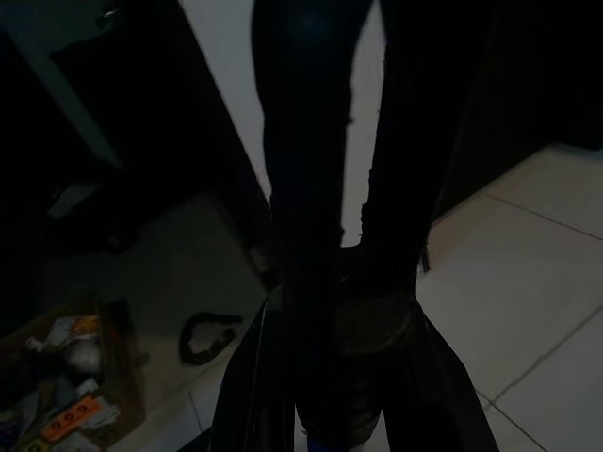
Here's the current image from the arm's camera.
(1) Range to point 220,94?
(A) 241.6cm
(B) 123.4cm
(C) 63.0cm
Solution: C
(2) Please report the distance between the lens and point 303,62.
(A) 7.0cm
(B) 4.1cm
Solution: B
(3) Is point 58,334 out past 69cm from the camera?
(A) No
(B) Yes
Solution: B
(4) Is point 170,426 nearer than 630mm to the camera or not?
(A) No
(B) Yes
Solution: A
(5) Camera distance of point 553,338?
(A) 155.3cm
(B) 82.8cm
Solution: B
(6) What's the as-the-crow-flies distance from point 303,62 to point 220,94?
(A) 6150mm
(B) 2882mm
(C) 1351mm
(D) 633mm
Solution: D
